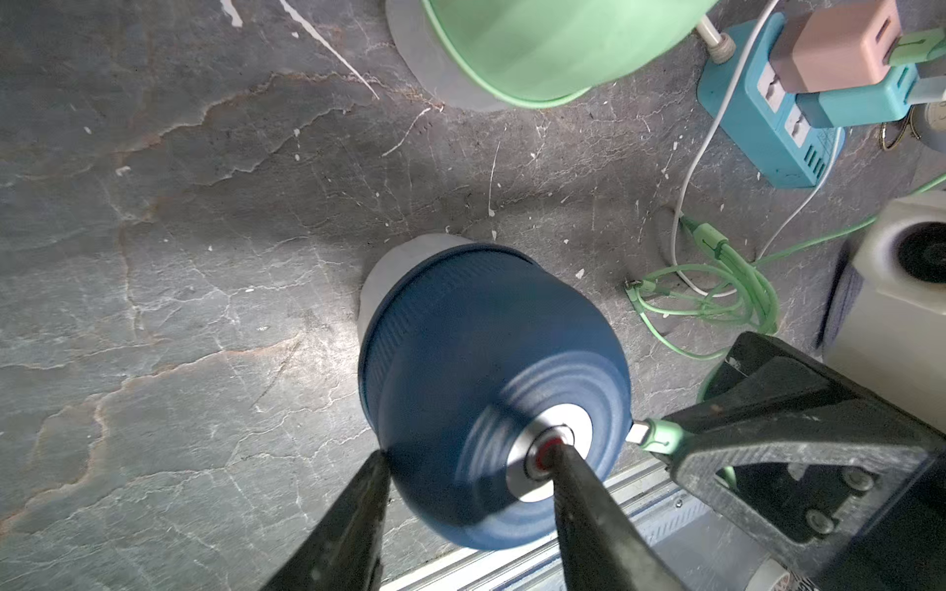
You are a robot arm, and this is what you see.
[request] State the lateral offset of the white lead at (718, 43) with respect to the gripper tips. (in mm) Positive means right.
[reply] 163
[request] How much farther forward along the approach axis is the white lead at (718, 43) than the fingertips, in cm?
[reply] 19.9
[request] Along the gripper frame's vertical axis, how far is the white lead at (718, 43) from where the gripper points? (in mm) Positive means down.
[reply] -121
